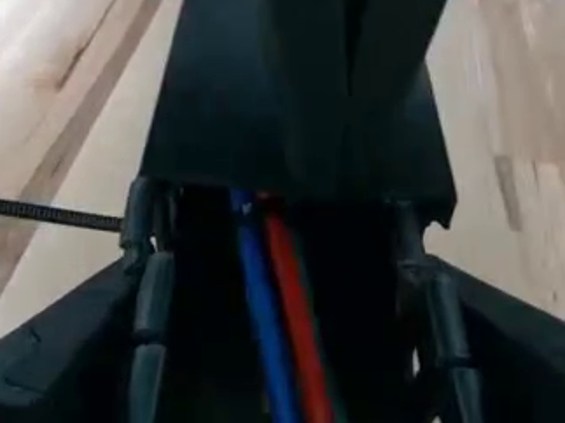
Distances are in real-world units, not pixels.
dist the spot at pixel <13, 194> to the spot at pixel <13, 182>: 0.005 m
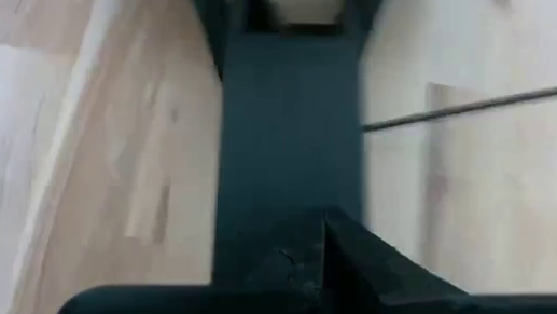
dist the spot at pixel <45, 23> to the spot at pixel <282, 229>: 0.168 m
